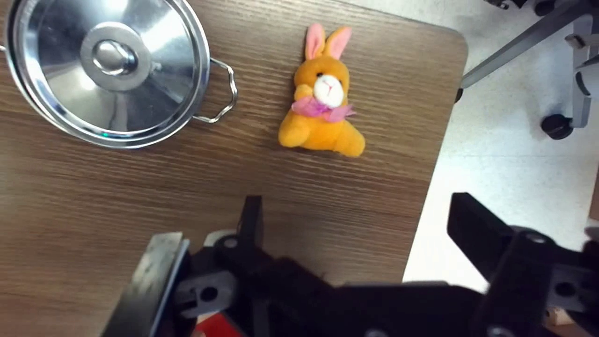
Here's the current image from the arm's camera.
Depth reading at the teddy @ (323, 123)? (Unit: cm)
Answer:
22.2
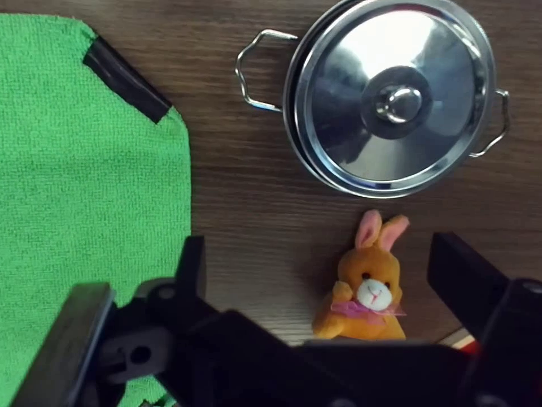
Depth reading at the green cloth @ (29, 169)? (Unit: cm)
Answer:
23.1
